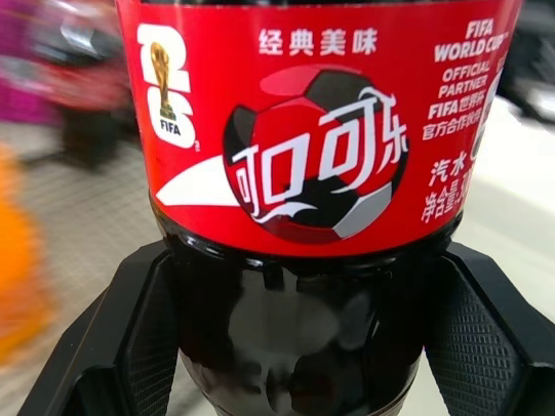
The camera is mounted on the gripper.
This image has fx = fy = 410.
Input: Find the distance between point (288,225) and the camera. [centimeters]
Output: about 5.9 centimeters
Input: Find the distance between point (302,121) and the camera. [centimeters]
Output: about 5.5 centimeters
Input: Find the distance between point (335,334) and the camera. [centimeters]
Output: about 7.0 centimeters
